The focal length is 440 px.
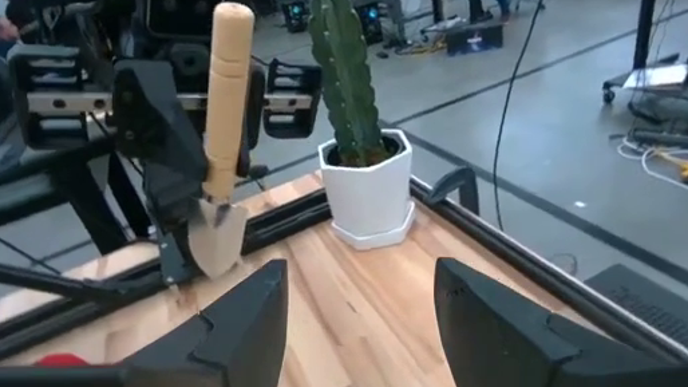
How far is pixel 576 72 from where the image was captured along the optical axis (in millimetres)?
3300

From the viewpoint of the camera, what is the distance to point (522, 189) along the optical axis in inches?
86.67

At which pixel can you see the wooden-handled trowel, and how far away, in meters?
[221, 134], 0.201 meters

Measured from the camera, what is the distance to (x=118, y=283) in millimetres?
655

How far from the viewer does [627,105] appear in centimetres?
264.3

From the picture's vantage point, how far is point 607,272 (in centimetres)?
73.8

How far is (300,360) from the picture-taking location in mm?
498

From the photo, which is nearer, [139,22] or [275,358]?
[275,358]

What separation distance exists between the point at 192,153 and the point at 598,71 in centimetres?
367.7

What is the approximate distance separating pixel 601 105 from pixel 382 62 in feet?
7.92

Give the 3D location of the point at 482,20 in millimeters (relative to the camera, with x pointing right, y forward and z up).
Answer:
(1408, 4502, 1761)

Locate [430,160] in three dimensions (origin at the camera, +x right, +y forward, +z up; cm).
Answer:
(52.1, 266.8, 20.2)

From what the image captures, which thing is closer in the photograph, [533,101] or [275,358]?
[275,358]

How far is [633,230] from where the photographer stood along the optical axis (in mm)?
1780

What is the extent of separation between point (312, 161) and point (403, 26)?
2.77 meters

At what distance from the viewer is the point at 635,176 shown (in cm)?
208.5

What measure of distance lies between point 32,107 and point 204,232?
0.11 metres

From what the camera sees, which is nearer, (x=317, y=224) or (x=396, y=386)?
(x=396, y=386)
